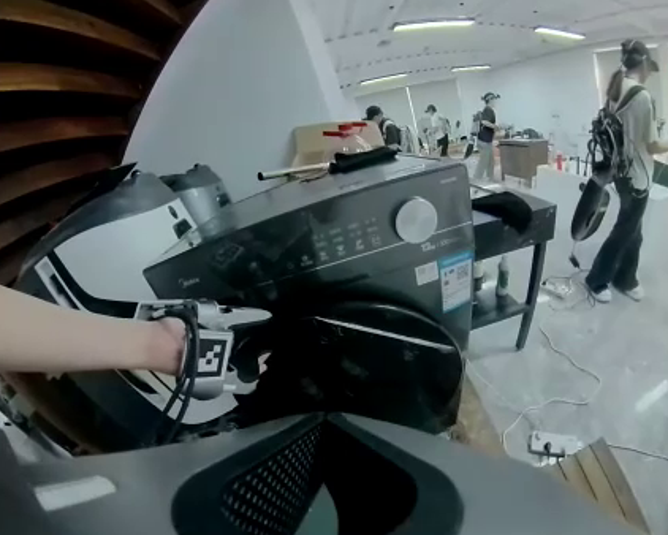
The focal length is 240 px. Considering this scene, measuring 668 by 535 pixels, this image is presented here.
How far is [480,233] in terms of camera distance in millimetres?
760

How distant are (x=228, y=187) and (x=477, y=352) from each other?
1942 mm

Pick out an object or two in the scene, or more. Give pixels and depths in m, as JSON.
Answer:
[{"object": "black Midea washing machine", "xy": [334, 239], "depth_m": 0.348}]

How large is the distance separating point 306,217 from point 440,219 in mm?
197

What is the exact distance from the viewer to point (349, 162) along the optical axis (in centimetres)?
58.1

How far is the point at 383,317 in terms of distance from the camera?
14.30 inches

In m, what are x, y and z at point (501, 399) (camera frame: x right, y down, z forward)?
(0.821, 0.621, 0.917)

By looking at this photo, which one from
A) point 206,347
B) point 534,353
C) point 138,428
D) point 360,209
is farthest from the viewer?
point 534,353

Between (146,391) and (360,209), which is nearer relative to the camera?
(360,209)

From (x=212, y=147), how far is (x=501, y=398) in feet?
7.434

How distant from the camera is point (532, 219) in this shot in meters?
0.720

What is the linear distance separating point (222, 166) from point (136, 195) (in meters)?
1.111

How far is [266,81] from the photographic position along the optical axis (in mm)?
1346

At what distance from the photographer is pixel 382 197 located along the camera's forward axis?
0.326 meters

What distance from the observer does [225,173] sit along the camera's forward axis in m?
1.574

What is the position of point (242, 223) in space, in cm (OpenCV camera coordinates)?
(-14.2, -7.0, 36.4)

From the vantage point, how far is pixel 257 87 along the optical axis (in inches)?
53.32
